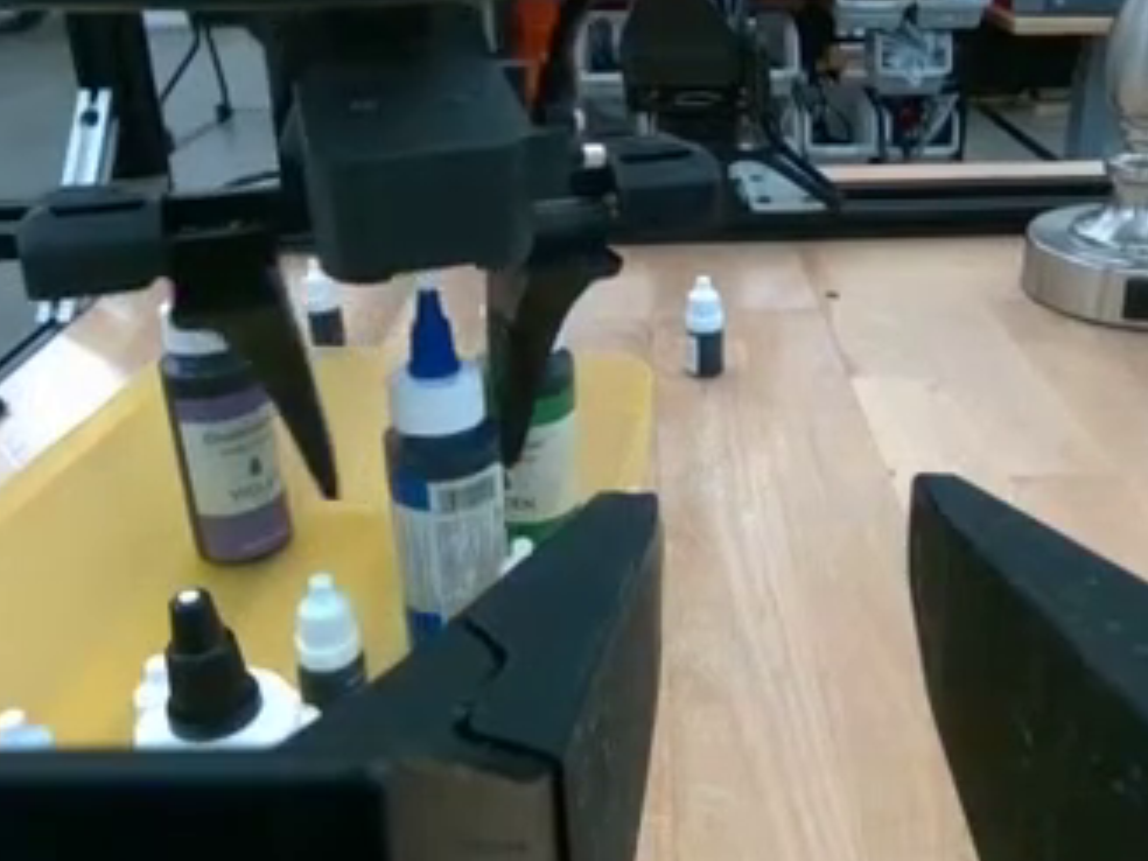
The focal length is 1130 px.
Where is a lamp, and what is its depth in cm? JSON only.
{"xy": [1135, 264], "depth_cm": 59.3}
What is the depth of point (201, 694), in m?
0.19
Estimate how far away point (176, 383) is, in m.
0.38
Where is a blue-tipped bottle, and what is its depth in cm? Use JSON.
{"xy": [442, 456], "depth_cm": 31.6}
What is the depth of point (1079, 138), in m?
2.38
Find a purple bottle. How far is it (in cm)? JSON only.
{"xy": [218, 400], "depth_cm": 37.8}
